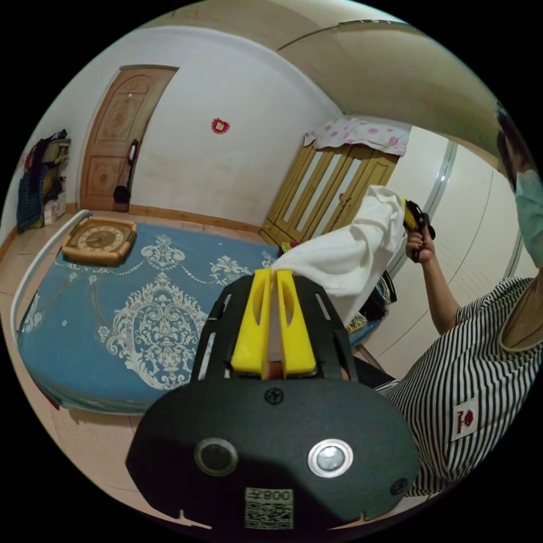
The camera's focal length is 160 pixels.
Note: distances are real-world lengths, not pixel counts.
(1) Kindly provide the distance between the point at [340, 164] and the point at [384, 167].
Solution: 2.6 ft.
(2) I need to know if the point at [241, 161] is closer than 4.4 ft to the camera.
Solution: No.
(3) How far off is the point at [171, 151] from whoever took this picture?
Solution: 5.3 ft.
(4) How long would a straight line from the point at [241, 161] to the point at [171, 151] be?
Solution: 3.9 ft.
(5) Please tell me the depth of the point at [193, 170] as seen from the camera.
Solution: 6.7 ft.
(6) How far does the camera sit from the point at [384, 167]?
Solution: 5.0 ft.
